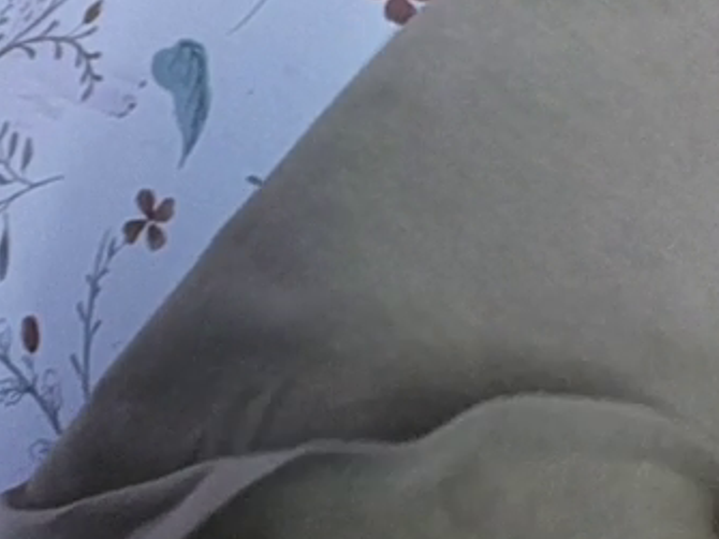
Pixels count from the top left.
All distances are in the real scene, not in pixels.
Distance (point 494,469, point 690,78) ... 7.1 centimetres
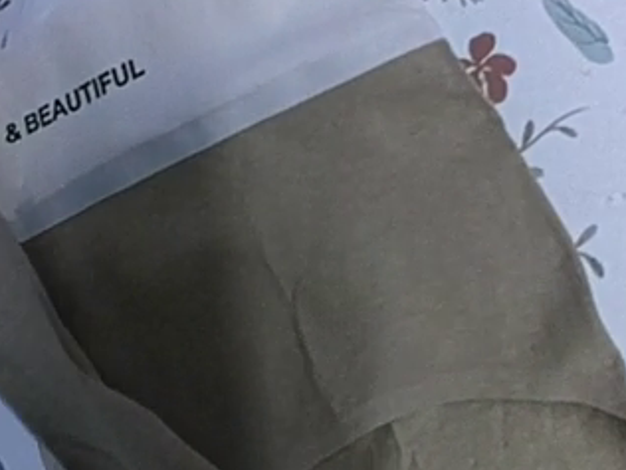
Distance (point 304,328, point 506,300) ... 5.4 centimetres
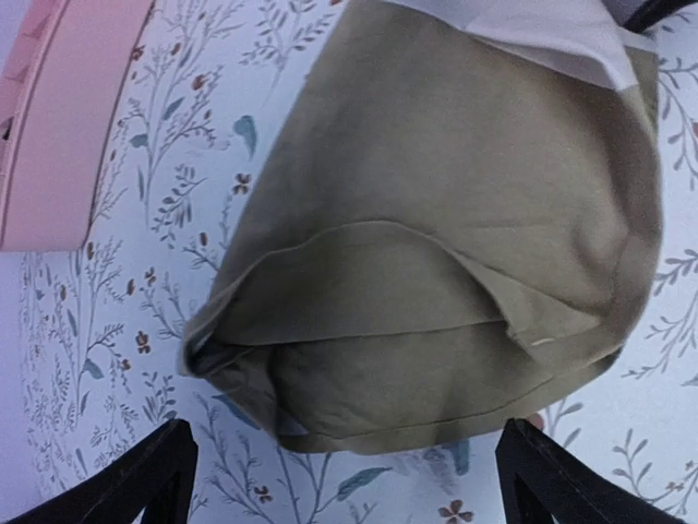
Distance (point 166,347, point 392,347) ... 14.5 centimetres
